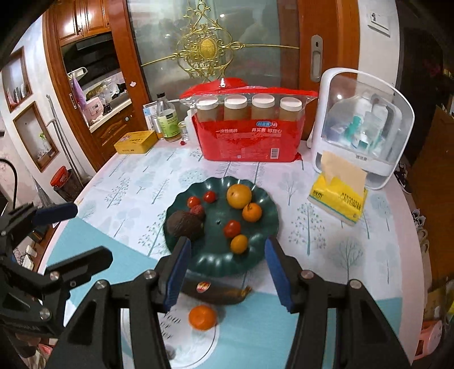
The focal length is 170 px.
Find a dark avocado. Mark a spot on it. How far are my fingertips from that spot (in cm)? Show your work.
Where the fingertips would meet: at (229, 243), depth: about 12.9 cm
Dark avocado: at (182, 223), depth: about 31.1 cm
Ahead = object depth - fingertip depth = 31.1 - 12.9 = 18.2 cm
Right of the fingertips: about -8.6 cm
Down from the fingertips: about 1.6 cm
Straight-line distance = sqrt(ahead^2 + right^2 + down^2) = sqrt(18.2^2 + (-8.6)^2 + 1.6^2) = 20.2 cm
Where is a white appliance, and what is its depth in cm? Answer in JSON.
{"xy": [365, 119], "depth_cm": 31.7}
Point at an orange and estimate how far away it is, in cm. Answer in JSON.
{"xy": [202, 317], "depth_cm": 21.6}
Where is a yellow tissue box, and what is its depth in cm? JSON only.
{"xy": [134, 142], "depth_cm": 57.9}
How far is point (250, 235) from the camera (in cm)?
33.6
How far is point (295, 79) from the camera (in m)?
0.437
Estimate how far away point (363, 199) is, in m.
0.300
